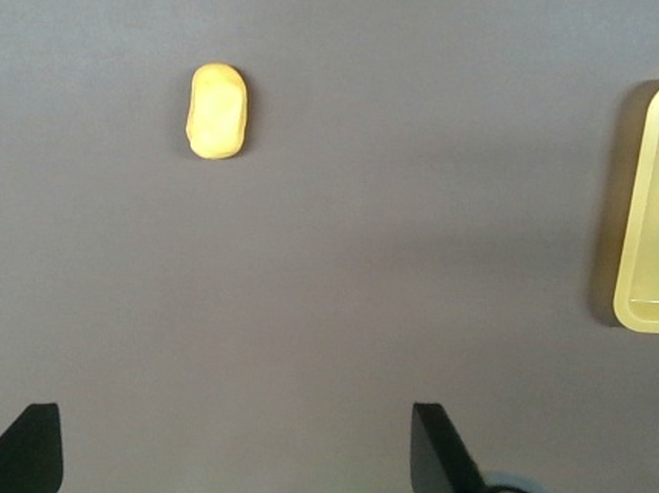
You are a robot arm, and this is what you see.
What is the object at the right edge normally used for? Holding things
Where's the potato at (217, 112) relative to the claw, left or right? Left.
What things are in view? Yellow potato-like lump, yellow tray, black gripper fingers, part of a pale blue object
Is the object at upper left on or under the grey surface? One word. On
